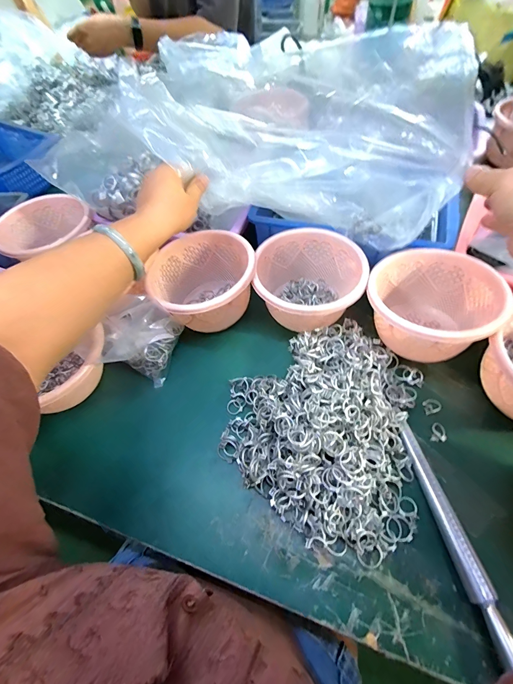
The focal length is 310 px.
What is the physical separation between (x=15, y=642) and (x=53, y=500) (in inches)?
8.18

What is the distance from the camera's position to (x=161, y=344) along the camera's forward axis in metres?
0.418

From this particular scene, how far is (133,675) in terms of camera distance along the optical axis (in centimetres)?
16.2

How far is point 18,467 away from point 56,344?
9.9 centimetres

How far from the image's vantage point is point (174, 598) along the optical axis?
0.225 meters

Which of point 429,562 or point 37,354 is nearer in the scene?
point 37,354

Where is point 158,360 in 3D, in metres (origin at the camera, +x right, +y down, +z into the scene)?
(-0.132, 0.025, 0.419)

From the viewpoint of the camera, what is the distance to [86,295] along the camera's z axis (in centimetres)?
29.1

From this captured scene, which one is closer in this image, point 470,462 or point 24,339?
point 24,339

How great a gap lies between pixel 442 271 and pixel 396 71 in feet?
0.974

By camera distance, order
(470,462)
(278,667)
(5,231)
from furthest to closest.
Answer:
(5,231)
(470,462)
(278,667)

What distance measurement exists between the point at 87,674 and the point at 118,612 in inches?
1.34

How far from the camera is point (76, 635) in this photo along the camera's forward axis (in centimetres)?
17.8

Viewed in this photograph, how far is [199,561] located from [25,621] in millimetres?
163

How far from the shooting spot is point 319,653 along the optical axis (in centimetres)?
40.1

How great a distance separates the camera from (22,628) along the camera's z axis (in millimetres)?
171

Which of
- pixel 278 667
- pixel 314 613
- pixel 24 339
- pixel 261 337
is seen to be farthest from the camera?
pixel 261 337

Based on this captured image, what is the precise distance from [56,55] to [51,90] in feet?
1.081

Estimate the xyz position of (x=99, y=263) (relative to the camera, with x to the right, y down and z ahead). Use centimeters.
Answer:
(-15.2, -7.6, 30.1)

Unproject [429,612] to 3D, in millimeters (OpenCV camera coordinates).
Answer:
(153, 240, 275)

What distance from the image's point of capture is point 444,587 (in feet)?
0.933

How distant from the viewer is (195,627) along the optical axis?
0.218 metres
